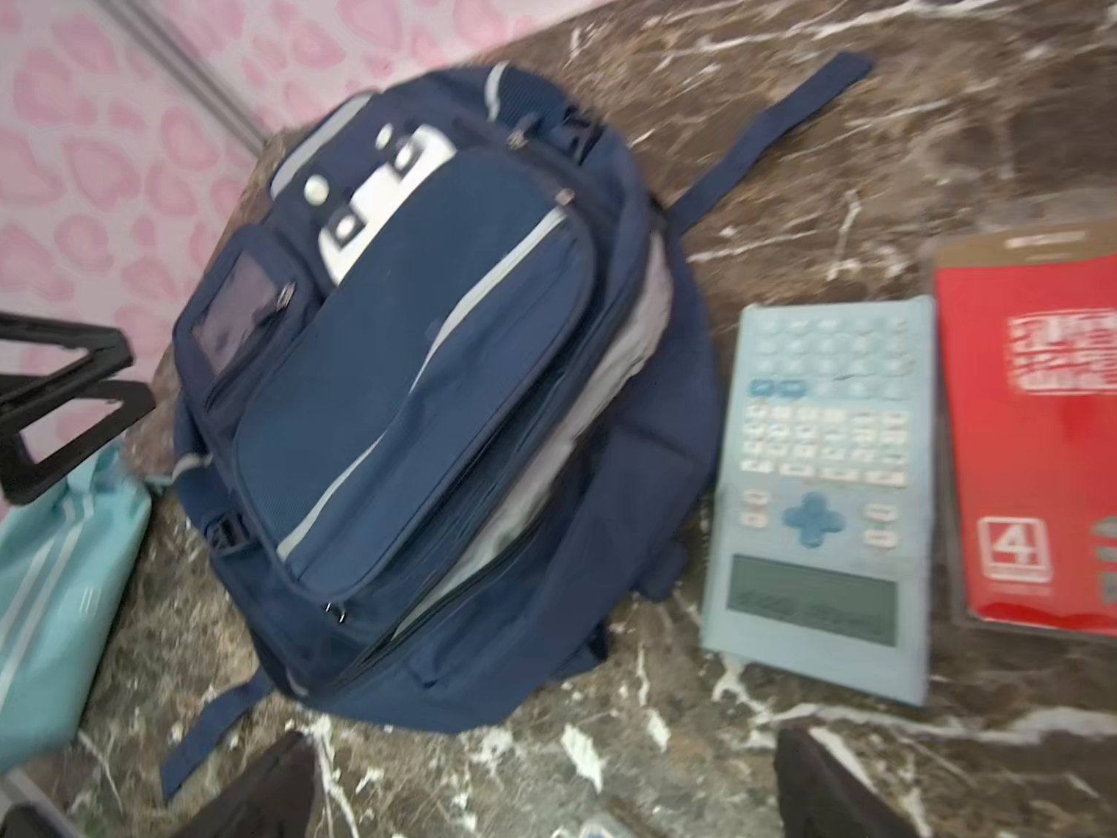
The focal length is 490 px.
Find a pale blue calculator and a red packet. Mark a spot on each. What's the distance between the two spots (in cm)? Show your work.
Pale blue calculator: at (820, 524), depth ≈ 20.8 cm
Red packet: at (1099, 448), depth ≈ 18.5 cm
Offset in the image plane ≈ 9.7 cm
Depth offset = 20.8 - 18.5 = 2.3 cm
Total distance = √(offset in the image plane² + depth offset²) = √(9.7² + 2.3²) = 10.0 cm
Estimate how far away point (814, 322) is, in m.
0.241
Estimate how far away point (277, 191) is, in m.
0.406
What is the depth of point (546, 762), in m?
0.237
